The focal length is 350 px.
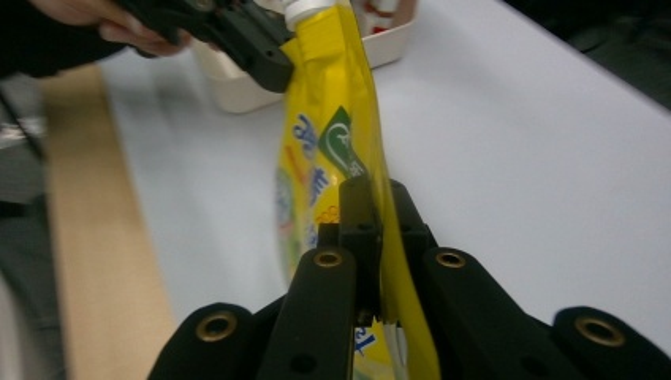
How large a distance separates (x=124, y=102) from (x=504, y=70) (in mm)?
413

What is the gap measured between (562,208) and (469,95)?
0.146 metres

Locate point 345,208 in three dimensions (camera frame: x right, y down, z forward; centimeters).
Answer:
(0.3, 0.5, 8.5)

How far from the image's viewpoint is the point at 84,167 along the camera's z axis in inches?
12.95

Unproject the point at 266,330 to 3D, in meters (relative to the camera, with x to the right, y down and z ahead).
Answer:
(-0.012, 0.025, 0.062)

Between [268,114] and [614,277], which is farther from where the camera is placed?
[268,114]

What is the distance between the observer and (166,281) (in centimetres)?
25.5

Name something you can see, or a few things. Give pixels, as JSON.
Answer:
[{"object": "yellow film", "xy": [325, 159]}]

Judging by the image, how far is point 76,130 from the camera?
354mm

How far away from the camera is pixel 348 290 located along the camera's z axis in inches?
2.43

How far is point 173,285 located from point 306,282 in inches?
8.94

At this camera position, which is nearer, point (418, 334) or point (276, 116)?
point (418, 334)

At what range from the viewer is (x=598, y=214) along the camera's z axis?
0.287 meters

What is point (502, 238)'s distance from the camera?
0.898 ft

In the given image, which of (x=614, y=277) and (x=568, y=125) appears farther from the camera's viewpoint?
(x=568, y=125)

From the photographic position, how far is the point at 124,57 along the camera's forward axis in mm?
389

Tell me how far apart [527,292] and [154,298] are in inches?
11.07

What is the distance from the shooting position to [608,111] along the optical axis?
1.161 feet
